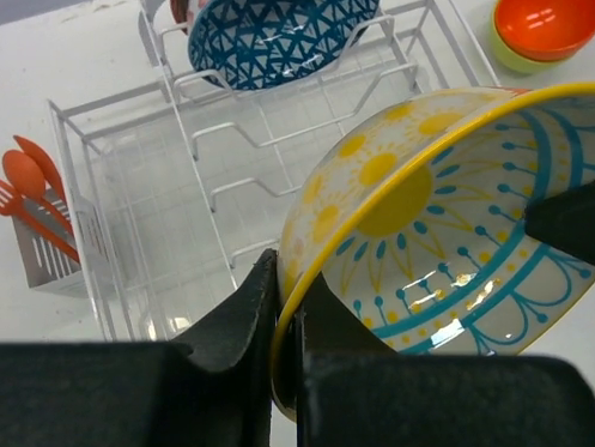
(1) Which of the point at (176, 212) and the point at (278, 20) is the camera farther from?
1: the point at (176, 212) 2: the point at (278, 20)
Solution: 1
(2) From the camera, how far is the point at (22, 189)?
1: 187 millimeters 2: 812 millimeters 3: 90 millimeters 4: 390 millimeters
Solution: 4
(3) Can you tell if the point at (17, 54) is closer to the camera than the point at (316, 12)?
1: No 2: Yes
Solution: 1
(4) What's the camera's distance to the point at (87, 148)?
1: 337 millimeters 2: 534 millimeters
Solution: 2
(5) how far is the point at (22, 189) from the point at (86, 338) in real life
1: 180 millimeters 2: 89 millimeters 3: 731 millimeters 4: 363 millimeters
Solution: 1
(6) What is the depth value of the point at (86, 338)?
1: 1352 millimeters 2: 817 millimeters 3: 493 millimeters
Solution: 3
